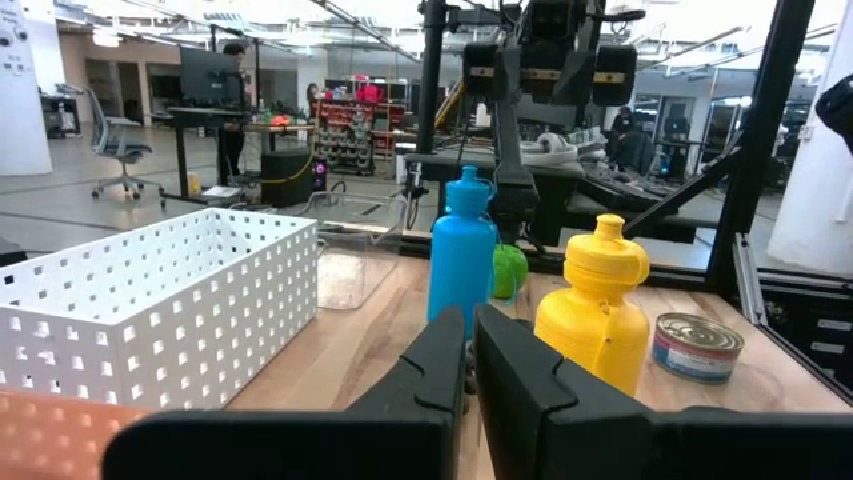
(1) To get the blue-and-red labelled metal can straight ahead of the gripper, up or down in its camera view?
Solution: Judging by the wrist camera, the tool tip reaches alignment with the blue-and-red labelled metal can by moving down.
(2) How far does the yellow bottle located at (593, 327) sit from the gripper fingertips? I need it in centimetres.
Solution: The distance from the fingertips to the yellow bottle located at (593, 327) is 17.9 centimetres.
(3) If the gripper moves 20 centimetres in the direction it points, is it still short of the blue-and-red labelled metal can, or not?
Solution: Yes
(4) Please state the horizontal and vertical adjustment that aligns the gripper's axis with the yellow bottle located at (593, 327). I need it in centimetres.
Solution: Aligning the claw with the yellow bottle located at (593, 327) in gripper coordinates takes 8.9 centimetres right and 8.2 centimetres down.
